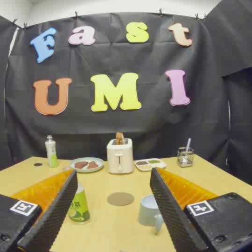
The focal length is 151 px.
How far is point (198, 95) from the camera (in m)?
1.014
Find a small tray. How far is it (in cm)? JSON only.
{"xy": [150, 164], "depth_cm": 75.4}
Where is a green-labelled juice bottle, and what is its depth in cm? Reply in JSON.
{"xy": [79, 207], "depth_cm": 28.0}
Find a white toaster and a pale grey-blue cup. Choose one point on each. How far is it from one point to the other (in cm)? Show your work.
White toaster: at (119, 155), depth ≈ 67.6 cm
Pale grey-blue cup: at (149, 210), depth ≈ 26.5 cm
Gap across the image ≈ 6.7 cm
Depth gap = 67.6 − 26.5 = 41.1 cm
Distance = √(gap across the image² + depth gap²) = √(6.7² + 41.1²) = 41.6 cm
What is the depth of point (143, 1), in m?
1.153
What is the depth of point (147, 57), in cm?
107.7
